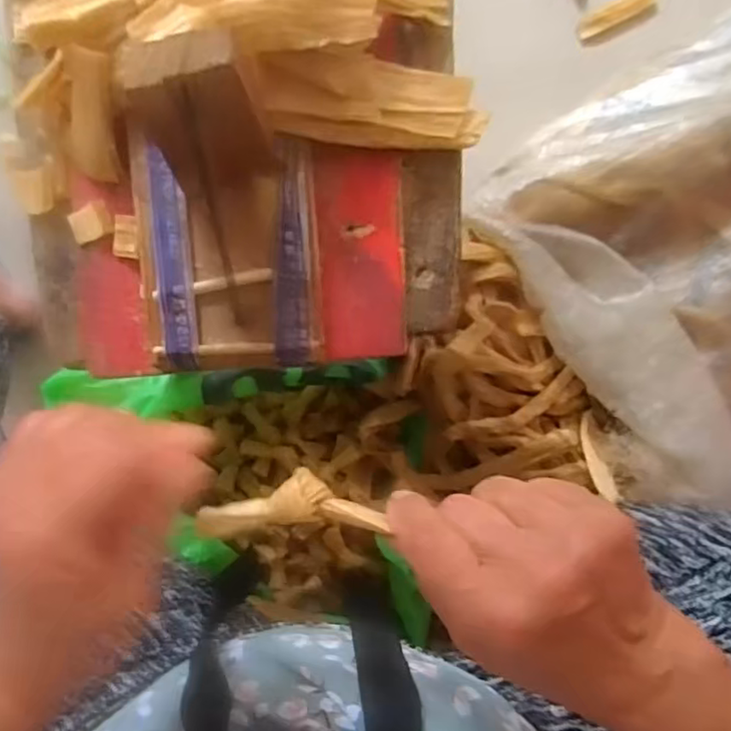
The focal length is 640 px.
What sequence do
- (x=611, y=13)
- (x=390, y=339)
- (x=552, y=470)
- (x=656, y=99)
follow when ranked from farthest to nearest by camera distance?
(x=611, y=13) → (x=656, y=99) → (x=552, y=470) → (x=390, y=339)

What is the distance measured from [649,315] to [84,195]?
0.46 metres

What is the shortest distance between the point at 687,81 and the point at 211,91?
0.54 meters

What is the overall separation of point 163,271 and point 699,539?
0.43m

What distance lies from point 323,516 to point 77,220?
0.655ft

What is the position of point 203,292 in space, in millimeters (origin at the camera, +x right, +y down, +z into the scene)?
(-81, -32, 313)

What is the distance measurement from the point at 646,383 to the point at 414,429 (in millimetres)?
199

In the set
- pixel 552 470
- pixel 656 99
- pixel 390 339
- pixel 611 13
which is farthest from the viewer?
pixel 611 13

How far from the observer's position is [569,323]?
57.5 cm

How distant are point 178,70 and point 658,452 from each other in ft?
1.58

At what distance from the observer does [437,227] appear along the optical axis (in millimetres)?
345

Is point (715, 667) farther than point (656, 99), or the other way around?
point (656, 99)

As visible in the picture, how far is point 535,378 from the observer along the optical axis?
583 millimetres

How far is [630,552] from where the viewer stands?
0.26m

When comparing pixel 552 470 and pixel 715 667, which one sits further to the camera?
pixel 552 470

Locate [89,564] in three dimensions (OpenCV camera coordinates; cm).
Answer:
(-9.2, 6.6, 19.0)

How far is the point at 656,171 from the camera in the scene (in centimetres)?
59.2

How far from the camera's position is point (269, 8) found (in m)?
0.28

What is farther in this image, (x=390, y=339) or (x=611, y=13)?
(x=611, y=13)

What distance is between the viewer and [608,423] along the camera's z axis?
23.79 inches

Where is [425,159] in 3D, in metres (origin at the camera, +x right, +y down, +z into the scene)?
(0.024, -0.092, 0.336)

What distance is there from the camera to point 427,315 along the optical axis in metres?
0.34

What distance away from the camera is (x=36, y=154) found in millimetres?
351
